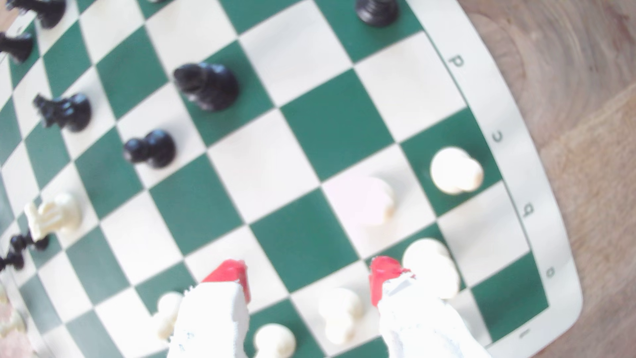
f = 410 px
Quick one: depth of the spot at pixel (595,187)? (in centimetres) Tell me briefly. The spot at pixel (595,187) has a depth from the camera of 17.1 cm.
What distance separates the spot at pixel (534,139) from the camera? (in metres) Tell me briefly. In this image, the depth of the spot at pixel (534,139) is roughly 0.170 m.
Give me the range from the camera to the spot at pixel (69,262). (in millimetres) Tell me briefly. In camera coordinates, the spot at pixel (69,262) has a depth of 179 mm.
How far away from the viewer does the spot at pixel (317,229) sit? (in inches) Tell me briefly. Along the camera's viewing axis, the spot at pixel (317,229) is 6.9 in out.
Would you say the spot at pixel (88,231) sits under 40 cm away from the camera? Yes
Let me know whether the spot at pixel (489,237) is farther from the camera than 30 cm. No
